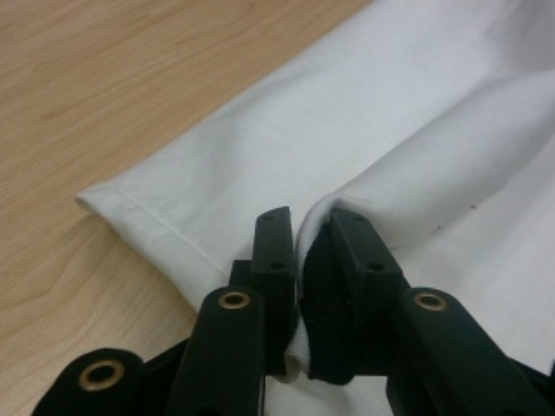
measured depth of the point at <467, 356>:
5.4 cm
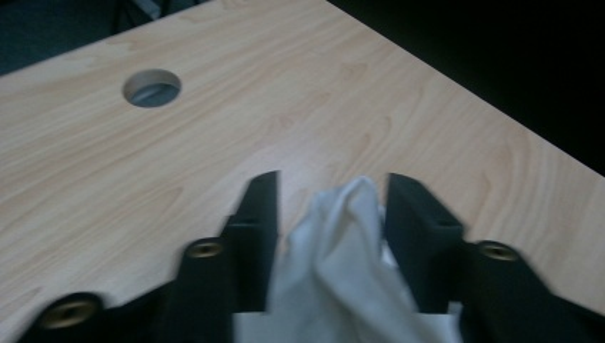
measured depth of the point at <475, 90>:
36.5 cm
